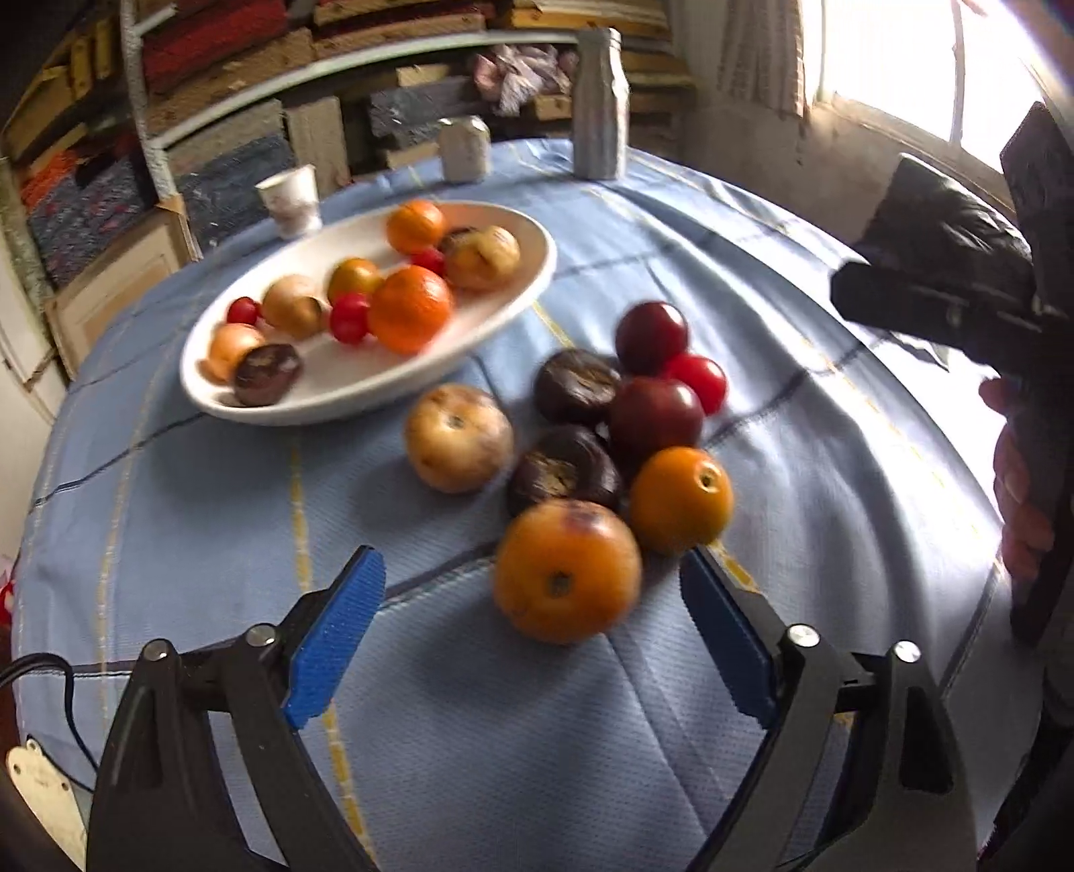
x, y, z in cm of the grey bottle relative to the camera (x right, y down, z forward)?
(8.3, -40.7, 34.5)
